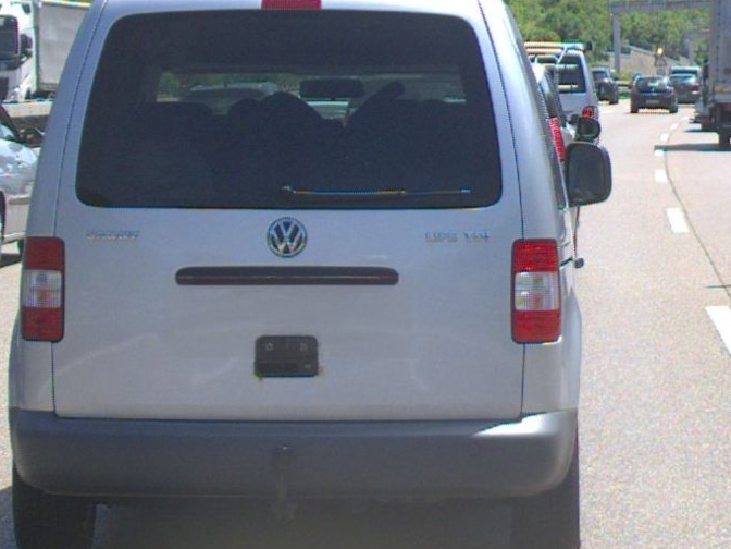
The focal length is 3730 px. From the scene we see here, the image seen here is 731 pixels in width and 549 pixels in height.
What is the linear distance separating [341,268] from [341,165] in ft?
1.16

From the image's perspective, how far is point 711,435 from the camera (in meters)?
15.7

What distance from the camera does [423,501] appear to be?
10544 millimetres

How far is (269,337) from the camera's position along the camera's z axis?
10.7 metres

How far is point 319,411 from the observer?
417 inches

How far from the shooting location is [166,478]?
1055 centimetres

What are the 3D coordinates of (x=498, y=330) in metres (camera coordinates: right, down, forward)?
(0.38, 0.16, 10.63)

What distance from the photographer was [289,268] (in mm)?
10573

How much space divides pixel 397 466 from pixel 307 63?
249cm

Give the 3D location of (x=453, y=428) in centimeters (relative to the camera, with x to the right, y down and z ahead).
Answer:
(25, 43, 1060)

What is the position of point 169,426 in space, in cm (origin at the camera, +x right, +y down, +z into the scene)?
(-55, 43, 1061)

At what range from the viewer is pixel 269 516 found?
1060 cm

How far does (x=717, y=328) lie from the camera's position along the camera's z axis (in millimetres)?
22060

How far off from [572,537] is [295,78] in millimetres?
1609

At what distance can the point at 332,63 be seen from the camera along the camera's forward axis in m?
12.7

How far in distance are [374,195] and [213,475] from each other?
2.98 feet
